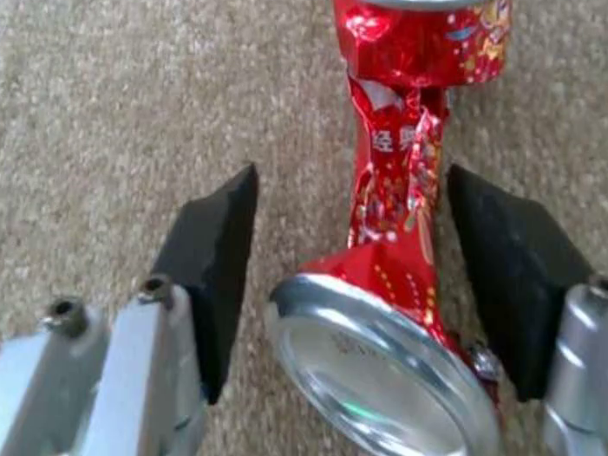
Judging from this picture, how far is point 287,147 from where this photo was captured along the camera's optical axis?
15.4cm

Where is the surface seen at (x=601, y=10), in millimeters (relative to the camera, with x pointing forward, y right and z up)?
(144, 107, 59)

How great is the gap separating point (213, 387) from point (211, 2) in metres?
0.130

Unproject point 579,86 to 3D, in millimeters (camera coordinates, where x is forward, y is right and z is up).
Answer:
(139, 95, 37)

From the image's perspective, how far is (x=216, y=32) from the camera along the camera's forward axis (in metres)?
0.171

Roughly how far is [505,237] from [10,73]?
0.203 m

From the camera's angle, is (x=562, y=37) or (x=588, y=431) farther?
(x=562, y=37)

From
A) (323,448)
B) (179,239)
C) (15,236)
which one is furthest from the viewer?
(15,236)

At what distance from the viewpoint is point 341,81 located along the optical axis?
156mm

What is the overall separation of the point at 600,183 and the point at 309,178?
96 mm

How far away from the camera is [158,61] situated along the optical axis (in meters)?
0.173

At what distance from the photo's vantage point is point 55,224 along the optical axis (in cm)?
16.2

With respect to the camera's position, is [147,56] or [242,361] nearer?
[242,361]

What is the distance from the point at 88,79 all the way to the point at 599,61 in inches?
7.75

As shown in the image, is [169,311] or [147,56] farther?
[147,56]

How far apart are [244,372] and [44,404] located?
0.075 meters

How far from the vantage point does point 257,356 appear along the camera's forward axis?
0.140m

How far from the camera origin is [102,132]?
0.169 m

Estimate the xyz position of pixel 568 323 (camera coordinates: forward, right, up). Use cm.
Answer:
(7.7, 4.9, -1.3)

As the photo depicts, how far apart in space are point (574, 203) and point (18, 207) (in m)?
0.201

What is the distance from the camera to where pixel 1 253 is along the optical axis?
162mm

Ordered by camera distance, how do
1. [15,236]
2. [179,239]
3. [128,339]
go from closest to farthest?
1. [128,339]
2. [179,239]
3. [15,236]

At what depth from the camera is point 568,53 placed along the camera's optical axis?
0.142 m
